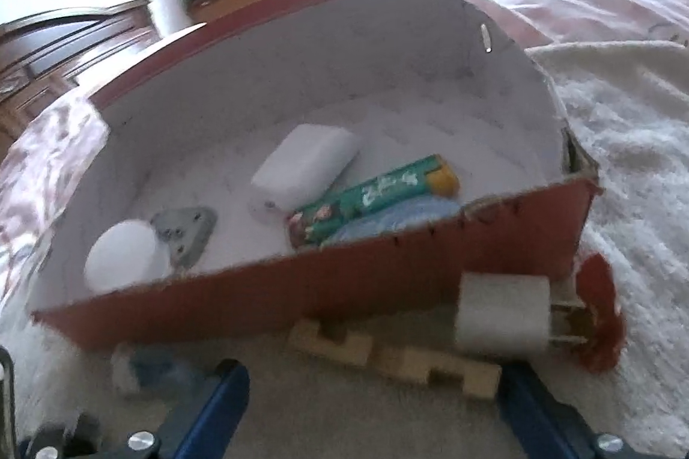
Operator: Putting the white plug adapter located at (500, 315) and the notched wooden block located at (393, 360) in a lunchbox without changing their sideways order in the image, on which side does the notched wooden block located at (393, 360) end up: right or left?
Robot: left
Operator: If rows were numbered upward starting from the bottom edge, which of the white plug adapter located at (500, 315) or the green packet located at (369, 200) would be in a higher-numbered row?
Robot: the green packet
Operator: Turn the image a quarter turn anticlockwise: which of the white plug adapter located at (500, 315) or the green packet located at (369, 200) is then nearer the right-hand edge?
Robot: the white plug adapter
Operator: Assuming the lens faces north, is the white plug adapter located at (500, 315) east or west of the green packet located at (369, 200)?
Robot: east
